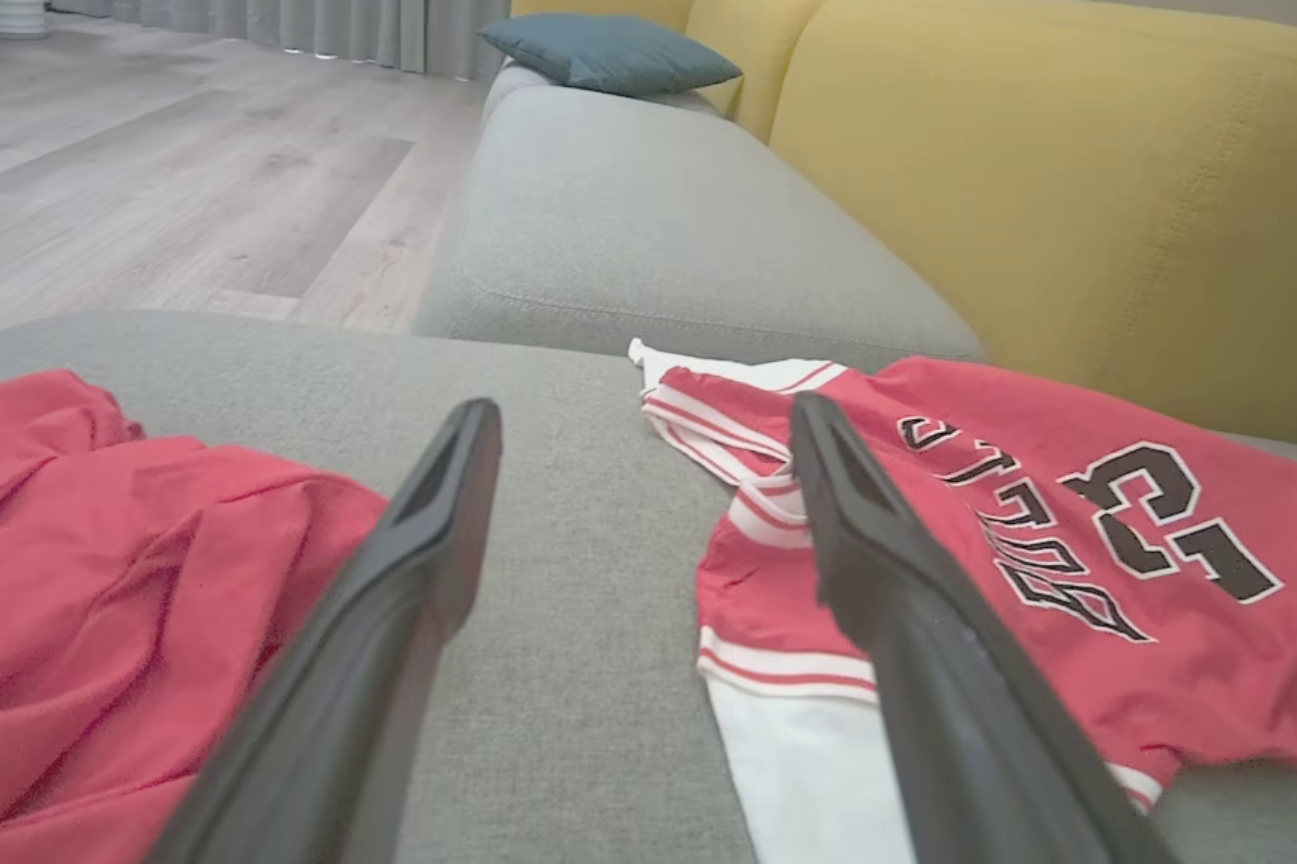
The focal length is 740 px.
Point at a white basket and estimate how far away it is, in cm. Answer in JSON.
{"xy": [9, 17], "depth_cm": 250.8}
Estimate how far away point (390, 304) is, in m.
1.277
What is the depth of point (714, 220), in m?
0.816
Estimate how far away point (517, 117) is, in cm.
121.2
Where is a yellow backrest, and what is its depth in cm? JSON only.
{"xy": [1151, 182], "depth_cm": 62.9}
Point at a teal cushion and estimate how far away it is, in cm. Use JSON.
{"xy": [616, 54], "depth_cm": 162.4}
